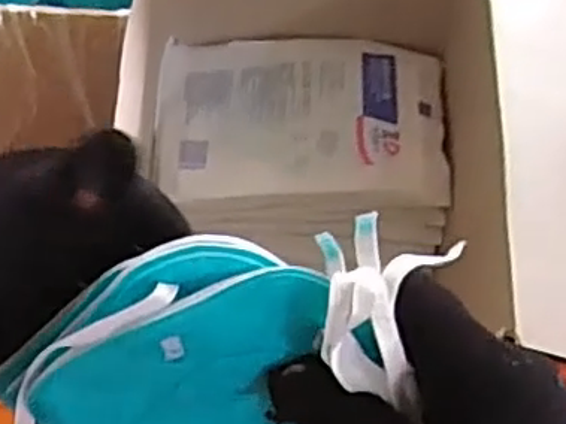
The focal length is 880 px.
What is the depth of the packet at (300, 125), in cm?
58.8
